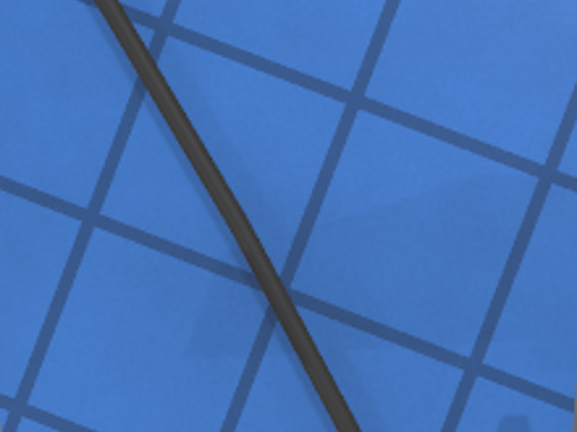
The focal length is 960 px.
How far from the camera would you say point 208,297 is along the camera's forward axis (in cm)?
16.3

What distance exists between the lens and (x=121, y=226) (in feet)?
0.540

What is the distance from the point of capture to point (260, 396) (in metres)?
0.162

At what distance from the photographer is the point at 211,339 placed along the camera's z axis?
6.42 inches

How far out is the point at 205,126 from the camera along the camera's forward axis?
0.162 meters

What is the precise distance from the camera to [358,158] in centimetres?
15.8

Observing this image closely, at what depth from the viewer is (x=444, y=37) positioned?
0.510ft

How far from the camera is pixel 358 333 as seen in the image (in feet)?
0.523

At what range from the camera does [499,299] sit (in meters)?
0.156
